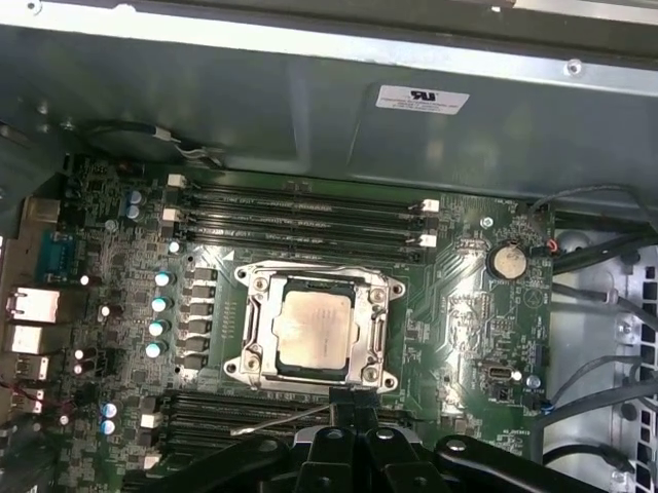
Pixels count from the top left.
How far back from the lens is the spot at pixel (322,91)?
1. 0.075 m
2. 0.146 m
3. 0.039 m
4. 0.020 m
2
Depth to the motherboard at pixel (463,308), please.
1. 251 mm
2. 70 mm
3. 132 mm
1
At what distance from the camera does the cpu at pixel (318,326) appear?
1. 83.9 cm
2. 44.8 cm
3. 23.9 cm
3
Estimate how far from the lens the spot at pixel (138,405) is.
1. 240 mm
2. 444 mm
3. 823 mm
1
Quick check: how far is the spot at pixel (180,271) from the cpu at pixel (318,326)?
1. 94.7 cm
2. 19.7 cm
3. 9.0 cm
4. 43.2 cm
3
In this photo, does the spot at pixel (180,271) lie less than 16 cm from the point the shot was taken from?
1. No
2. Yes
1
